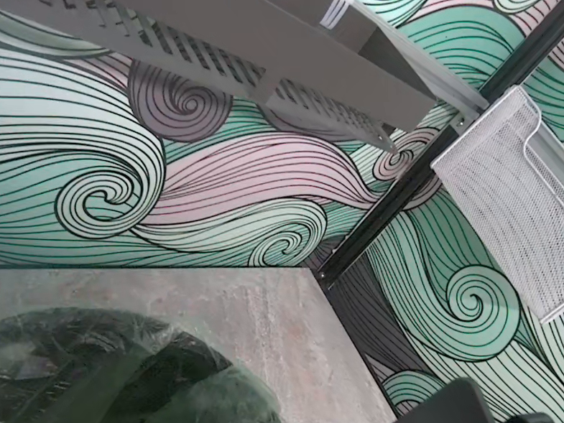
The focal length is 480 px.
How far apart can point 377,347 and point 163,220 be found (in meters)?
0.46

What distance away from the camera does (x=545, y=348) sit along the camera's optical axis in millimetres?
679

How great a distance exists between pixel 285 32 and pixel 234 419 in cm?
22.4

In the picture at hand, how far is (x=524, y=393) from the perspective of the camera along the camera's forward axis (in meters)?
0.69

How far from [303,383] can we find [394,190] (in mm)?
362

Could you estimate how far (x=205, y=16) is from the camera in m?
0.29

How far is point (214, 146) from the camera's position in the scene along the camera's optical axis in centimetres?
59.7

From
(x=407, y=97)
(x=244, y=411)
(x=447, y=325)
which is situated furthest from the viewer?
(x=447, y=325)

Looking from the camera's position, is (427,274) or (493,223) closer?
(493,223)

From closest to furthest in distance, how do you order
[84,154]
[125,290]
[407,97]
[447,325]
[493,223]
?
[407,97]
[84,154]
[125,290]
[493,223]
[447,325]

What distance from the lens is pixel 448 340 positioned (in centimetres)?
78.2

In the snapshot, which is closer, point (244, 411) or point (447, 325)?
point (244, 411)

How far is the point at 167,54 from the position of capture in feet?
0.97

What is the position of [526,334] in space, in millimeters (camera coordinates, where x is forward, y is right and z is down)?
(699, 376, 178)

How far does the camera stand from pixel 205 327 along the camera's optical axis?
24.84 inches

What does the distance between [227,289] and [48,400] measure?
1.538 ft

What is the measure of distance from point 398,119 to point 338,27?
11.5 cm

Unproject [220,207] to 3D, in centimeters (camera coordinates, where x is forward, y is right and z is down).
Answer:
(68.1, -8.2, 0.1)

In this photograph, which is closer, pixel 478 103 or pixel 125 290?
pixel 125 290

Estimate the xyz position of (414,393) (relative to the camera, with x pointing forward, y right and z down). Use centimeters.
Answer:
(81.2, 23.7, 30.6)

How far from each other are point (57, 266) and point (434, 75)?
0.52 meters

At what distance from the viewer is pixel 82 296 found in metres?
0.56

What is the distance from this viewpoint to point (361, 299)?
2.944 ft
